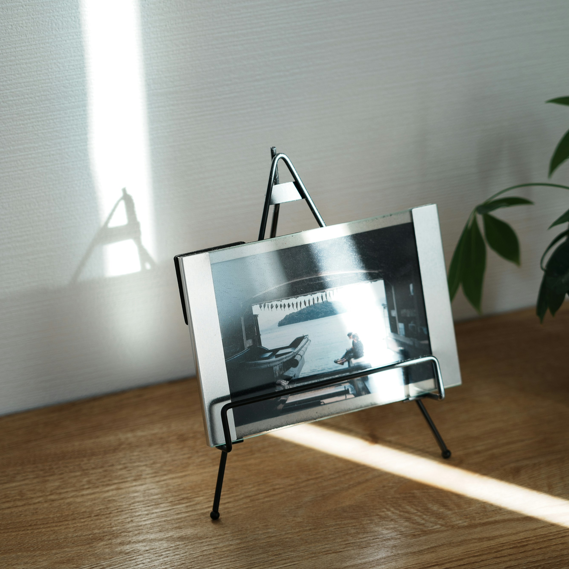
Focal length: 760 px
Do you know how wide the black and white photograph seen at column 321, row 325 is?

0.133 m

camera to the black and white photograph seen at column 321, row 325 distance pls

0.484 m

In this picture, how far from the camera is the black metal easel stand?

0.471 m

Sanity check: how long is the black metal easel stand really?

0.229 m

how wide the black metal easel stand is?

0.134 m

